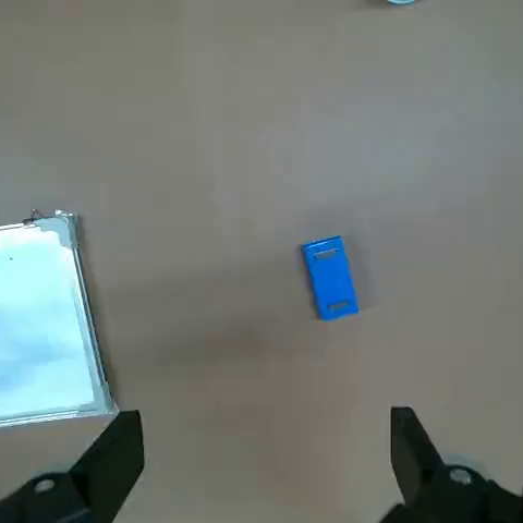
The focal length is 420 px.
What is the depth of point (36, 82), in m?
0.570
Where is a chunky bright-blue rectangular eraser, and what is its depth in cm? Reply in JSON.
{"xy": [325, 255], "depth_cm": 56.6}
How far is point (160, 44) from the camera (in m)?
0.561
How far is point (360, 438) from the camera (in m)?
0.632
